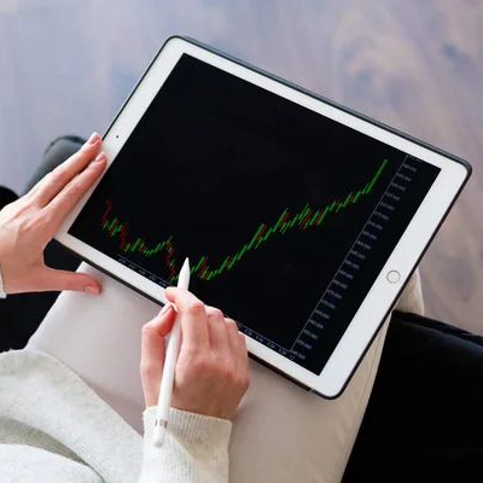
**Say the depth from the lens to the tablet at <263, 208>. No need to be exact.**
1009 millimetres

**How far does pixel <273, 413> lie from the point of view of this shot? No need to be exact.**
1002 millimetres

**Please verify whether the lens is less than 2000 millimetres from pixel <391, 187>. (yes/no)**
yes

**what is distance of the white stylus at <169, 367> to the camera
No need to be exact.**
948 millimetres

